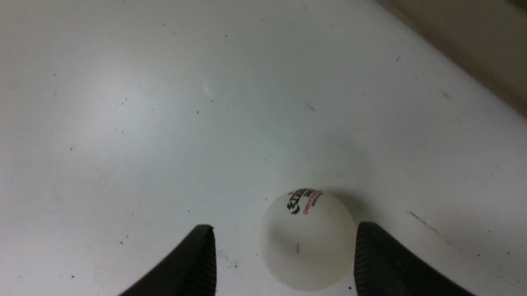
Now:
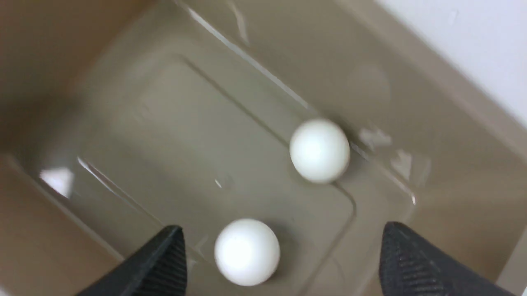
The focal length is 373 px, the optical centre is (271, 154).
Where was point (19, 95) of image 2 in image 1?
out of view
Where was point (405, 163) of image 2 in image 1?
out of view
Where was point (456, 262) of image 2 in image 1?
on the gripper
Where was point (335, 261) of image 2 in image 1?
out of view
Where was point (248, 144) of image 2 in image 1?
out of view
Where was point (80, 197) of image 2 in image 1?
out of view
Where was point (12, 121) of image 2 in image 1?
out of view
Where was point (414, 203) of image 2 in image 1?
out of view
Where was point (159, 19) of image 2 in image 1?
out of view
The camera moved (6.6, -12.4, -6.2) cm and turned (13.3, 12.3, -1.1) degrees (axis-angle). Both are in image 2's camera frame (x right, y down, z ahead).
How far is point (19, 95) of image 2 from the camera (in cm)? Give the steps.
Same point in image 1: out of view, so can't triangulate
Depth ≈ 22.8 cm
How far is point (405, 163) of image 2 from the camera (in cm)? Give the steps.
Same point in image 1: out of view, so can't triangulate
Depth ≈ 27.3 cm
